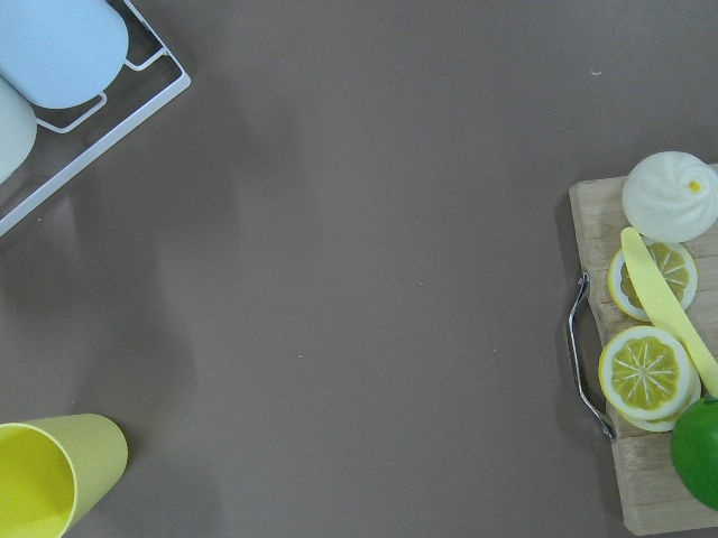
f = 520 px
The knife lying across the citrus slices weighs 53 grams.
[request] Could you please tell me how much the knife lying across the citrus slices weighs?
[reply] The knife weighs 53 grams.
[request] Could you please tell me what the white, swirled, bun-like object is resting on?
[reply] It is resting on a wooden board.
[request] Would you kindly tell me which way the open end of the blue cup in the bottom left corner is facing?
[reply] The cup in the bottom left corner is actually yellow rather than blue, and its open end faces the lower left.
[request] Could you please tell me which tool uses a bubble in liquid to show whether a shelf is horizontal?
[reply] A spirit level uses a bubble in liquid to show whether a shelf is horizontal.
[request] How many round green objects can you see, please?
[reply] There is one round green object, partly cut off at the right edge.
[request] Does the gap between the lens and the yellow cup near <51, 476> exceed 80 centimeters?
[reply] no
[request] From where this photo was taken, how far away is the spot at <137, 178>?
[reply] The distance from the camera to the spot at <137, 178> is 38.5 centimeters.
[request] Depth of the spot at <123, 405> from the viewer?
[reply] As far as I can tell, the spot at <123, 405> is 37.2 centimeters from the camera.
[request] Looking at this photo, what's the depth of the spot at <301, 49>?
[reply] Along the camera's viewing axis, the spot at <301, 49> is 38.7 centimeters out.
